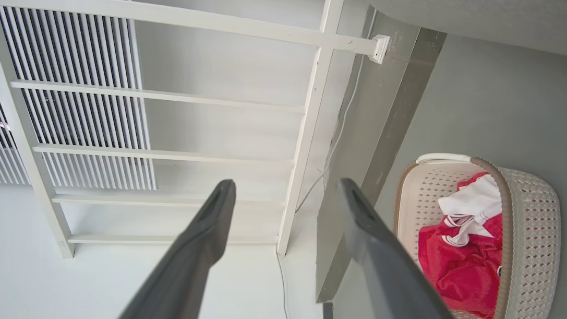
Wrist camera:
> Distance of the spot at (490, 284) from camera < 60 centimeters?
yes
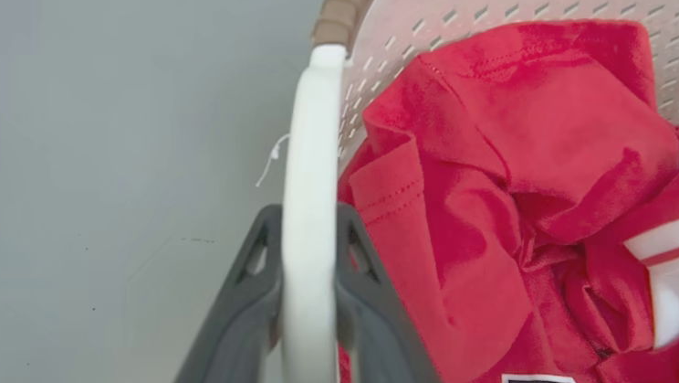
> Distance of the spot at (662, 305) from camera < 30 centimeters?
yes
